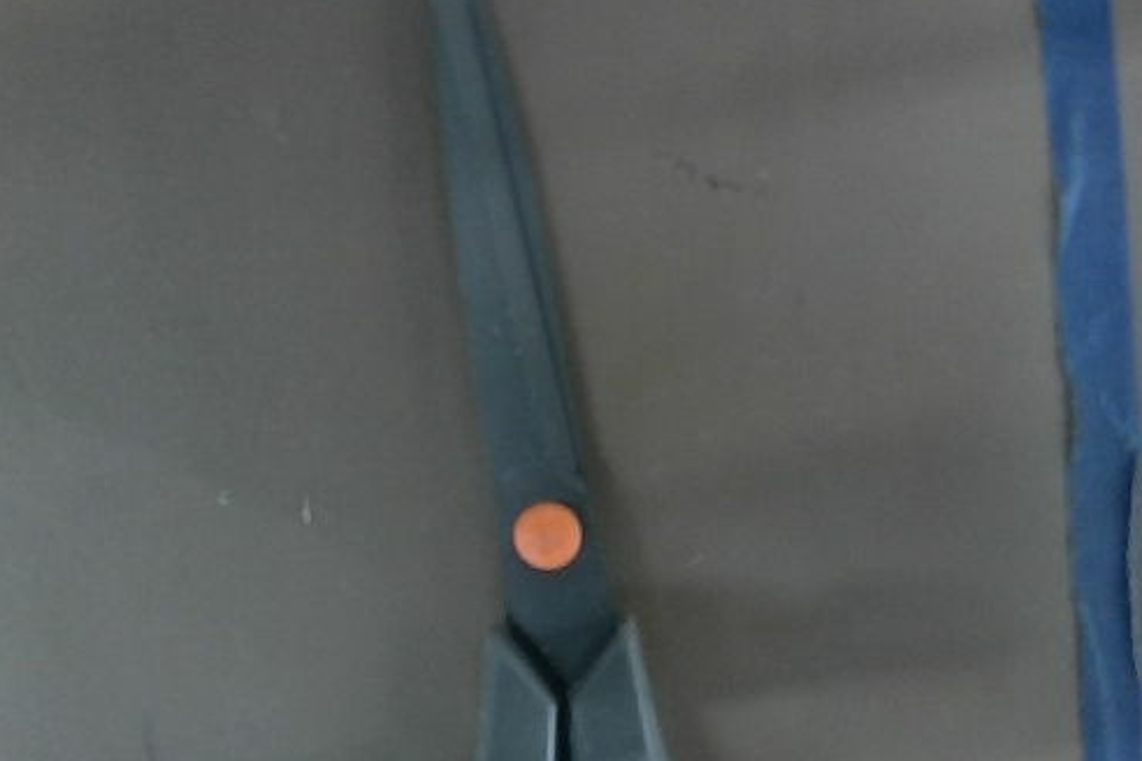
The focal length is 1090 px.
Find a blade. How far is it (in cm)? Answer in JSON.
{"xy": [560, 611], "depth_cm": 17.4}
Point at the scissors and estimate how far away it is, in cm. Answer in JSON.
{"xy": [569, 752], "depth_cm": 17.3}
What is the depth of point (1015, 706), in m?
0.180
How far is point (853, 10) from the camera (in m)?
0.153
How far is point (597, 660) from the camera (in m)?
0.171
